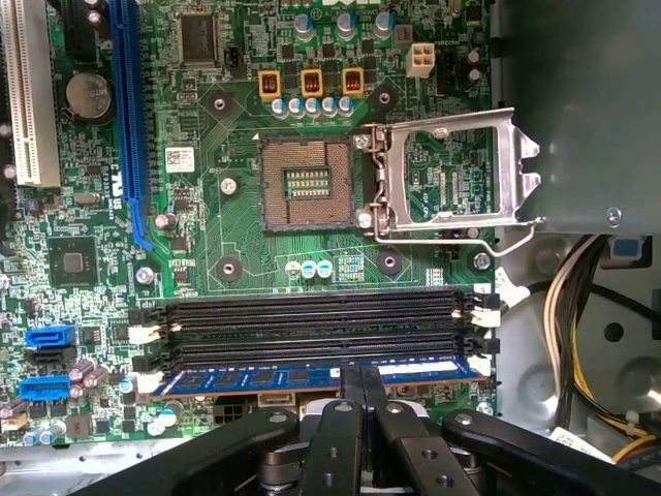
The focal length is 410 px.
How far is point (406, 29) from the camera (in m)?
0.181
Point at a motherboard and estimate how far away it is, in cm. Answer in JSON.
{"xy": [207, 237], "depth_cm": 18.9}
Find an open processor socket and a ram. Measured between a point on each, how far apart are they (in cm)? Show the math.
Open processor socket: pixel (304, 185), depth ≈ 18.7 cm
Ram: pixel (248, 377), depth ≈ 17.9 cm
Gap in the image plane ≈ 8.9 cm
Depth gap = 18.7 − 17.9 = 0.8 cm
Total distance = √(gap in the image plane² + depth gap²) = √(8.9² + 0.8²) = 8.9 cm
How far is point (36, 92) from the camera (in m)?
0.172
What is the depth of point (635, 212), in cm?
11.6
